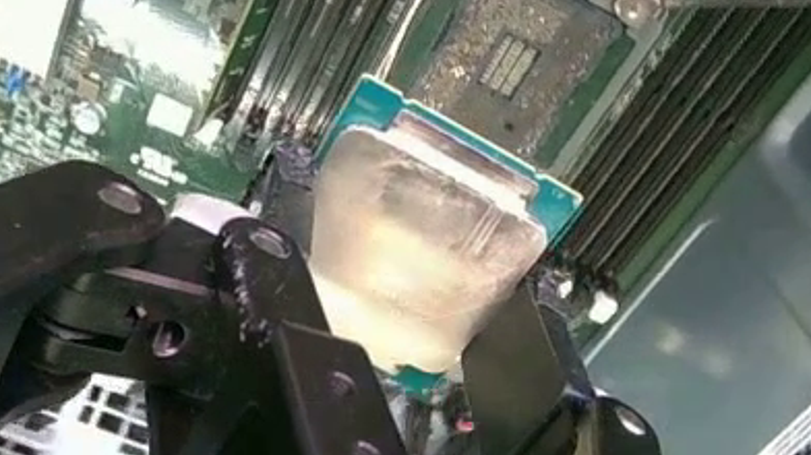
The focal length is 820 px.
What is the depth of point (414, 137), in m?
0.14
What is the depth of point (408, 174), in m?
0.14
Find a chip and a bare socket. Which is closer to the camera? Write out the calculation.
Chip: pixel (421, 243), depth ≈ 14.4 cm
Bare socket: pixel (522, 54), depth ≈ 26.6 cm
Comparison: 14.4 < 26.6
Closer: chip
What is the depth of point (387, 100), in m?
0.13
